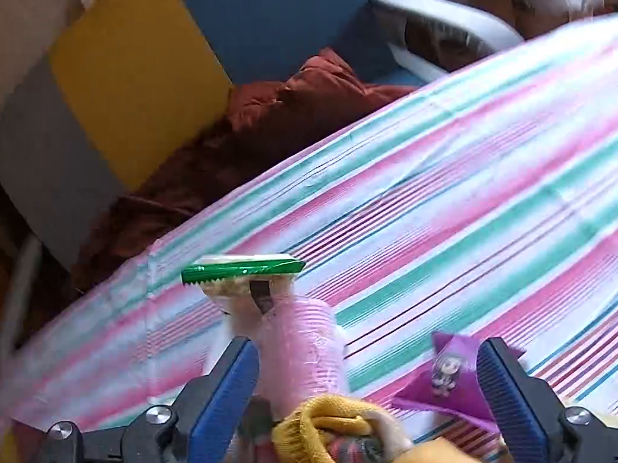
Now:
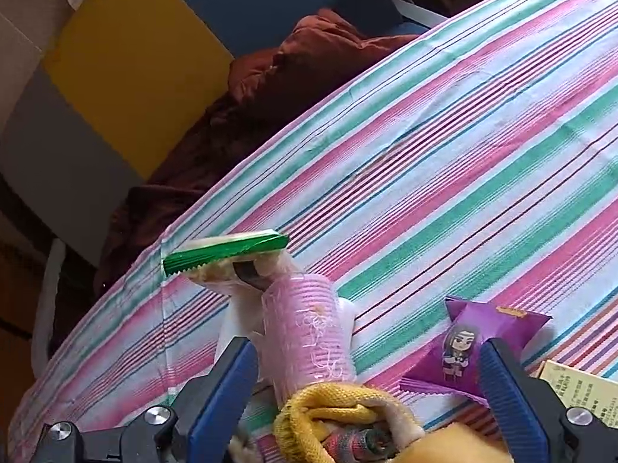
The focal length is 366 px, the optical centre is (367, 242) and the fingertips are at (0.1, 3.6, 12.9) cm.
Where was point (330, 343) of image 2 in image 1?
[330, 362]
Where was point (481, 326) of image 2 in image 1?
[466, 355]
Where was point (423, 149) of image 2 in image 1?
[417, 197]
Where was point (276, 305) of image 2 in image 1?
[280, 324]
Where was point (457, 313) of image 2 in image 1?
[444, 344]
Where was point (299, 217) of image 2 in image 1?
[296, 248]
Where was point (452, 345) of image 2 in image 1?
[441, 369]
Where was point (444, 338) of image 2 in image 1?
[433, 364]
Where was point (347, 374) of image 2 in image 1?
[344, 391]
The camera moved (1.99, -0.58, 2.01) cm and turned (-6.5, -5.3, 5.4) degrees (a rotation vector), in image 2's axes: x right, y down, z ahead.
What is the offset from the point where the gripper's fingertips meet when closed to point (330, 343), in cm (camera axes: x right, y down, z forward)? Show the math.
In image 1: (330, 362)
Lens distortion: small
Corrected for the turn = (330, 362) rotated by (6.5, 5.3, -5.4) degrees = (374, 318)
Parallax in x = 374 - 330 = 44 px
Pixels from centre = 374 - 367 = 7 px
Depth = (focal length · move right - pixels from centre · move ahead) / parallax = (366 · 1.99 - 7 · 2.01) / 44 = (728.34 - 14.07) / 44 = 714.27 / 44 = 16.2 cm
Right of the camera = (x - centre x) · depth / focal length = (330 - 367) · 16.2 / 366 = -1.6 cm
Down from the camera = (y - centre y) · depth / focal length = (343 - 242) · 16.2 / 366 = 4.5 cm
From the fingertips = (right, down, depth) - fingertips = (-1.6, 4.5, 16.2) - (0.1, 3.6, 12.9) = (-1.7, 0.9, 3.3) cm
If I closed now, would that point be between the fingertips? no
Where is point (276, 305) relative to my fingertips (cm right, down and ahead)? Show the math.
In image 1: (280, 324)
Lens distortion: small
Corrected for the turn = (280, 324) rotated by (6.5, 5.3, -5.4) degrees = (322, 286)
Parallax in x = 322 - 276 = 46 px
Pixels from centre = 322 - 367 = -45 px
Depth = (focal length · move right - pixels from centre · move ahead) / parallax = (366 · 1.99 - (-45) · 2.01) / 46 = (728.34 - (-90.45)) / 46 = 818.79 / 46 = 17.8 cm
Right of the camera ≈ -4.6 cm
Down from the camera ≈ 3.2 cm
From the fingertips = (right, down, depth) - fingertips = (-4.6, 3.2, 17.8) - (0.1, 3.6, 12.9) = (-4.7, -0.4, 4.9) cm
If I closed now, would that point be between the fingertips? no
